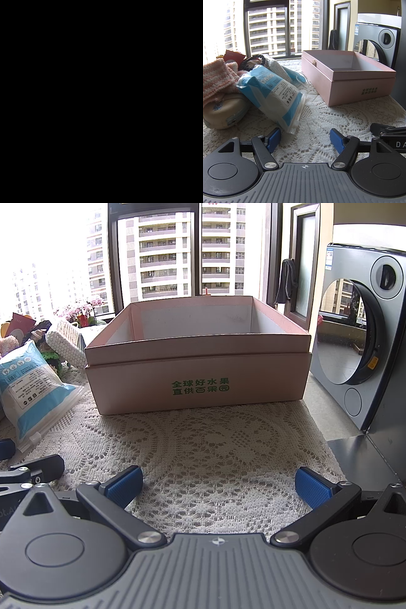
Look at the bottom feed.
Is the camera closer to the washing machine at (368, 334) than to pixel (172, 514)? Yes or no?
No.
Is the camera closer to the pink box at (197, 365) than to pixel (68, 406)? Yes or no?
Yes.
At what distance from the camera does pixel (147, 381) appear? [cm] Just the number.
19.6
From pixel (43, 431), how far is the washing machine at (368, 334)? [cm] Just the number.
95.2
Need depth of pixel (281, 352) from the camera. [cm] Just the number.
18.7
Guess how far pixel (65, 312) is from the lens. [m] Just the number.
1.423
